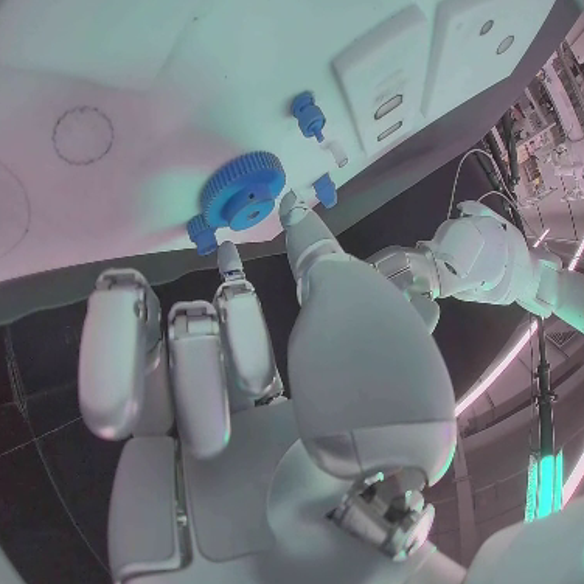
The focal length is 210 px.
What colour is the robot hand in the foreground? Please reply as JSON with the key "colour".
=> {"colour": "white"}
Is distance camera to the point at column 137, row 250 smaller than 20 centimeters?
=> Yes.
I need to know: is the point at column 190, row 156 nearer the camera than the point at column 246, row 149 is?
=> Yes.
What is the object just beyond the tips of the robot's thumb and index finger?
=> A large toothed gear
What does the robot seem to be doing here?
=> It seems to be handling a gear at the edge of a table with its fingertips.
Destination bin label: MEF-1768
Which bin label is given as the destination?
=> MEF-1768
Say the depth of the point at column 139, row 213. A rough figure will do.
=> 10 centimeters.
